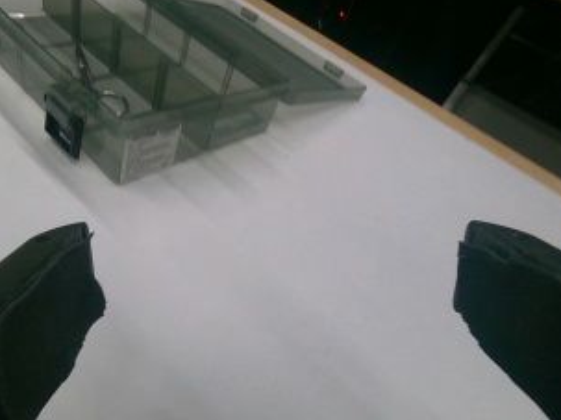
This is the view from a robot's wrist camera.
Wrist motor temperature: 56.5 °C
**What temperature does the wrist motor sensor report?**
56.5 °C

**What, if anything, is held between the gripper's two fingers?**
Nothing is held between the gripper's fingers.

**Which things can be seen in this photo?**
An open see-through plastic box with compartments, a white table top with a tan edge, and two dark gripper fingers are in view.

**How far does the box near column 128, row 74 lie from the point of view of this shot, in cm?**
It's about 26cm away.

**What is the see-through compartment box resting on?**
A white table top

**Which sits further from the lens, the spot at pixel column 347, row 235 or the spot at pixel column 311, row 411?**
The spot at pixel column 347, row 235 lies farther out.

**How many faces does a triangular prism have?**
A triangular prism has five faces.

